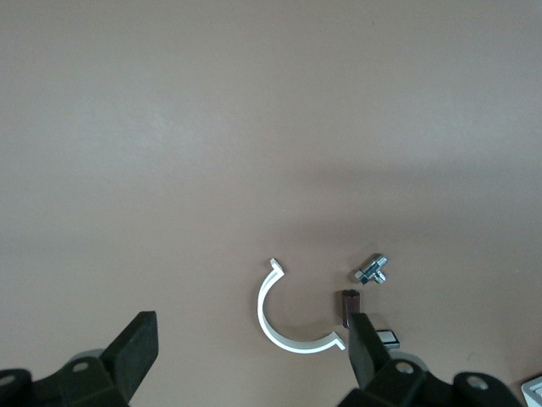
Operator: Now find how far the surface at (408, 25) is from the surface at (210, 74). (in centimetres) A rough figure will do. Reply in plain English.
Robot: A string stretched from the surface at (210, 74) to the surface at (408, 25) would measure 31cm.
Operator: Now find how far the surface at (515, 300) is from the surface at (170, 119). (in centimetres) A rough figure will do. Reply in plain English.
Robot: A string stretched from the surface at (170, 119) to the surface at (515, 300) would measure 67cm.
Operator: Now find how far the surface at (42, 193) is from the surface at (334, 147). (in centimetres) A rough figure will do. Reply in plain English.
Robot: A string stretched from the surface at (334, 147) to the surface at (42, 193) would measure 47cm.
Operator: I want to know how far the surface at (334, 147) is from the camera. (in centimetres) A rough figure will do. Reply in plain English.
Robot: Along the camera's viewing axis, the surface at (334, 147) is 53cm out.
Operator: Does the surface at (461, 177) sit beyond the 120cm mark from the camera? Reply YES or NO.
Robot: NO
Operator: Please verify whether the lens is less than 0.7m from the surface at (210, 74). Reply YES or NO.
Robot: YES
